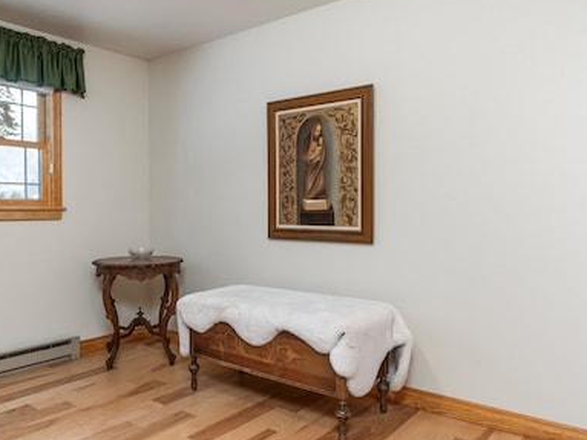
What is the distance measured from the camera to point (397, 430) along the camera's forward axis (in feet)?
8.63

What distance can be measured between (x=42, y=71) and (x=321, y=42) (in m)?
2.08

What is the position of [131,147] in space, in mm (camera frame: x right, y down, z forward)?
(-1477, -653, 4186)

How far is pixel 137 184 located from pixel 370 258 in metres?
2.31

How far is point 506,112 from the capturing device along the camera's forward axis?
263 cm

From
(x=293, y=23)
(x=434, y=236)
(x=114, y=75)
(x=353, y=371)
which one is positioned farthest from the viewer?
(x=114, y=75)

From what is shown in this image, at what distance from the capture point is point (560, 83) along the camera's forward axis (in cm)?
249

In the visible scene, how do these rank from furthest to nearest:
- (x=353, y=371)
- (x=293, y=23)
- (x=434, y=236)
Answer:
(x=293, y=23), (x=434, y=236), (x=353, y=371)

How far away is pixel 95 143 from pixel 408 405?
308 cm

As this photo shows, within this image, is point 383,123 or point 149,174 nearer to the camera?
point 383,123

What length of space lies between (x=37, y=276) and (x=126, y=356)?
36.7 inches

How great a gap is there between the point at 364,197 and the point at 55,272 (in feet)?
7.98

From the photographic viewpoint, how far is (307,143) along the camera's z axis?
330 centimetres

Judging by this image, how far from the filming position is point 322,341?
2.45 meters

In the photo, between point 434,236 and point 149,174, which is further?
point 149,174

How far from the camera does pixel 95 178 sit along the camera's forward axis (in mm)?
3895

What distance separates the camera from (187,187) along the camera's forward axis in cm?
407

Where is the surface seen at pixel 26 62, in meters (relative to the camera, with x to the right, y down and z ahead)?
(-1.96, -1.16, 3.30)

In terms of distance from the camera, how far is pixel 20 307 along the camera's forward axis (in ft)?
11.1

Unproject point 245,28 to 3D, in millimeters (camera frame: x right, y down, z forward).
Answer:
(-371, -1464, 3595)

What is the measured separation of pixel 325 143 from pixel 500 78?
108cm

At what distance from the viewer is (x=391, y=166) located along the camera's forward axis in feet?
9.80

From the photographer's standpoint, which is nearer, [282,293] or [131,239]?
[282,293]
